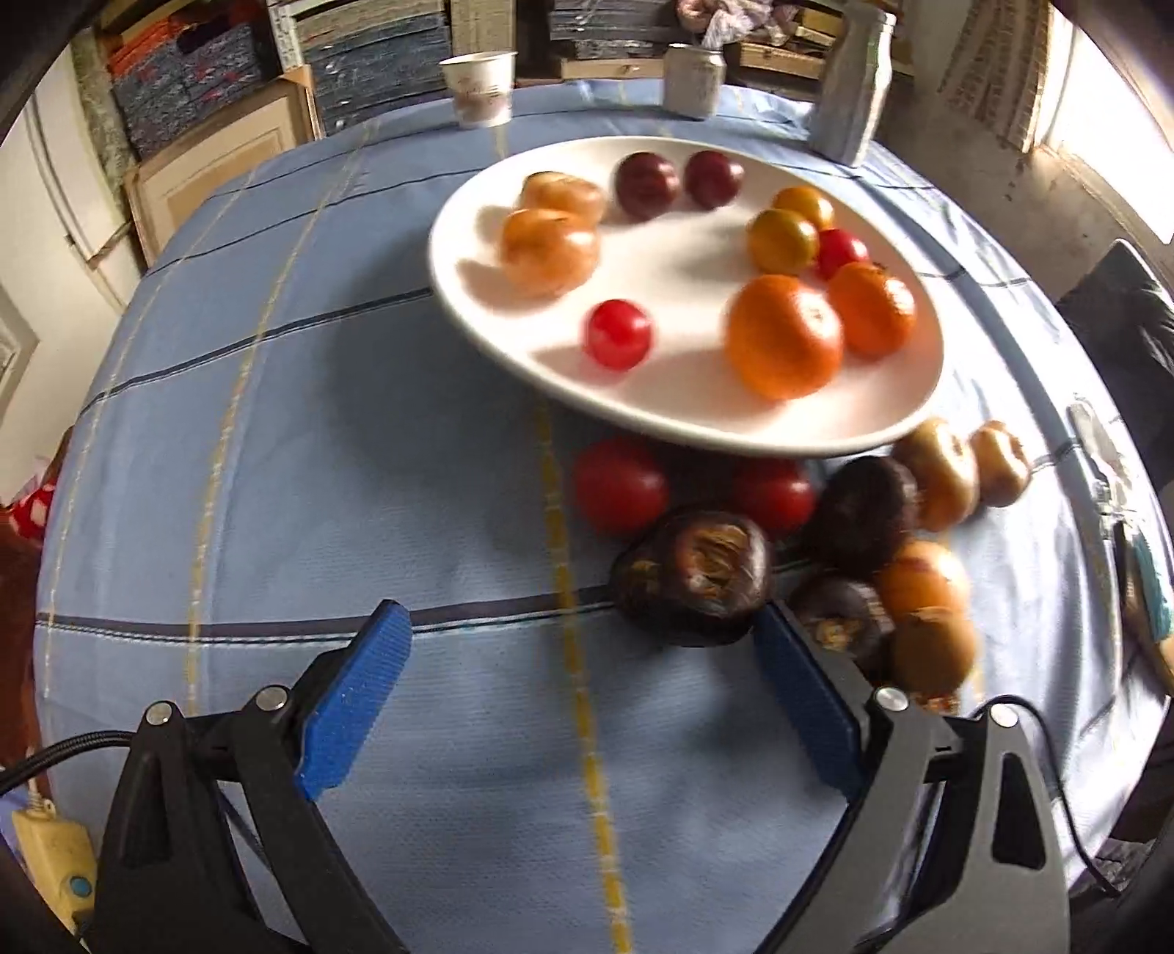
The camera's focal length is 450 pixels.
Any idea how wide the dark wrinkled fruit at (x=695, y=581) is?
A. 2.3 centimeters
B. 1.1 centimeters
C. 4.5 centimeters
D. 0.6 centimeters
C
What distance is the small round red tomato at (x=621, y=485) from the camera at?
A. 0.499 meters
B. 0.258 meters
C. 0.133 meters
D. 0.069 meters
C
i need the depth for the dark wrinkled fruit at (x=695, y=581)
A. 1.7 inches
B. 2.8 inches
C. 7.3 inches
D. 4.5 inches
D
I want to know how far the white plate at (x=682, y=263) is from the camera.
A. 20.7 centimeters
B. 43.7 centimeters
A
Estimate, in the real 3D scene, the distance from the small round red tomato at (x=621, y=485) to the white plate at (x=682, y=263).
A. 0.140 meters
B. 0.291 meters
A
